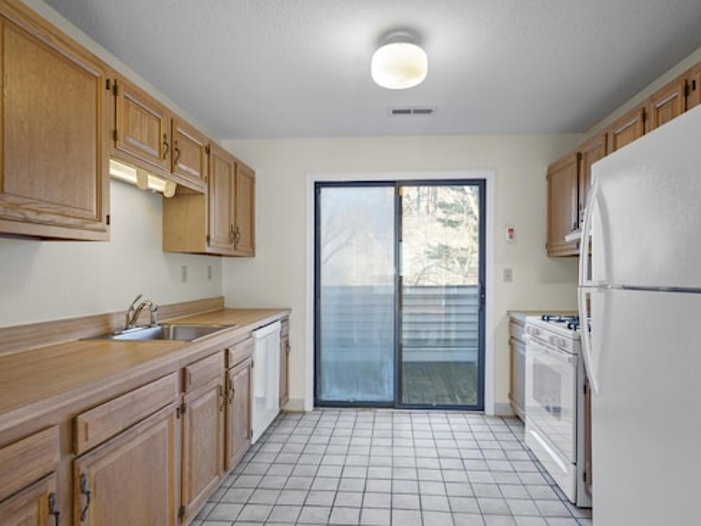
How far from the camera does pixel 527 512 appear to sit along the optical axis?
2.07 m

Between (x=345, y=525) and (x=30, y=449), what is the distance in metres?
1.46

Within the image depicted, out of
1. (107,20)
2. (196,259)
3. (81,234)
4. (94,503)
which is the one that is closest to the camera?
(94,503)

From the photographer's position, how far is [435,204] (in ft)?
12.1

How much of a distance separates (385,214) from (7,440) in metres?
3.09

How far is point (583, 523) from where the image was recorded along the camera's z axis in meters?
1.96

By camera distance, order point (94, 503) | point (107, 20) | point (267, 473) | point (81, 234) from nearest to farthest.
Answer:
point (94, 503) < point (81, 234) < point (107, 20) < point (267, 473)

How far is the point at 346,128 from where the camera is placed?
347 cm

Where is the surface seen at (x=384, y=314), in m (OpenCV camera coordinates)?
(0.32, 0.48, 3.75)

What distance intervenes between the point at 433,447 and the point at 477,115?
2499 millimetres

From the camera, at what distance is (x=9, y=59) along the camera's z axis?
1.39 metres

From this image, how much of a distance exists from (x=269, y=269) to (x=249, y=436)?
4.99 feet

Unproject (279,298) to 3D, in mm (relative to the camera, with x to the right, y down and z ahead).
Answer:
(-639, 325, 3741)

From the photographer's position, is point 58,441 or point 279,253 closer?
point 58,441

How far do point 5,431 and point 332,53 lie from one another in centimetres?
215

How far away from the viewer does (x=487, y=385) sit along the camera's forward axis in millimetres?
3524

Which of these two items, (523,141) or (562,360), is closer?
(562,360)

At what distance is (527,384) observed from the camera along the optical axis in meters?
2.82

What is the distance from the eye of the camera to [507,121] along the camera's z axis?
10.6 ft

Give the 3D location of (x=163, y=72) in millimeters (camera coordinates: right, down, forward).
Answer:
(-1139, -1162, 2579)

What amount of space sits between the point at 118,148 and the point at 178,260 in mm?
1290

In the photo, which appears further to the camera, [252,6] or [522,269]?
[522,269]

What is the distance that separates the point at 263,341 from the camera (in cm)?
296
